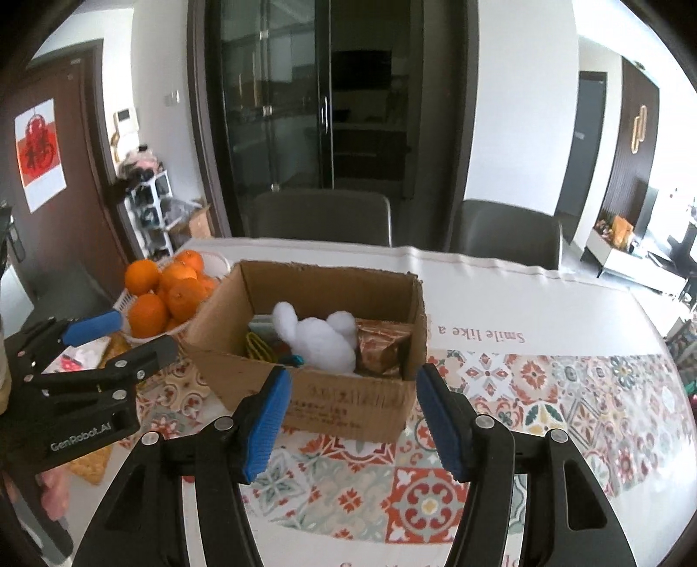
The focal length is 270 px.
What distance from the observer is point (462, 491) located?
24.1cm

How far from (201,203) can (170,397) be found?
1.585 metres

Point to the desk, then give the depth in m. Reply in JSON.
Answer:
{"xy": [501, 284], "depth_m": 0.532}

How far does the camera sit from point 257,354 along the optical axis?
1.140ft

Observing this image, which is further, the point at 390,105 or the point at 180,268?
the point at 390,105

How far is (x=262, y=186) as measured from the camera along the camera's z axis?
4.992 feet

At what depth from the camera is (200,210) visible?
1463 millimetres

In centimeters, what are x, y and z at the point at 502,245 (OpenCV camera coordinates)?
(40.8, -14.9, 64.2)

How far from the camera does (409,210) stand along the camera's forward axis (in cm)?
163.0

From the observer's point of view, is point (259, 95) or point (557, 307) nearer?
point (557, 307)

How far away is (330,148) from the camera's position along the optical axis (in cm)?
130.1

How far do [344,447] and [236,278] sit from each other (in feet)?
0.837

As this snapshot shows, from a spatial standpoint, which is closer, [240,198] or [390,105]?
[390,105]

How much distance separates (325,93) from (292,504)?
5.107 feet

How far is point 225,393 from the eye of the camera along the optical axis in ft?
0.907

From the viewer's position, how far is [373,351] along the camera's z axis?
1.001 ft

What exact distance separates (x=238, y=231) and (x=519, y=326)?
1816 mm

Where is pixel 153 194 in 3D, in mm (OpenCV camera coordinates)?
(-1278, -680, 1280)
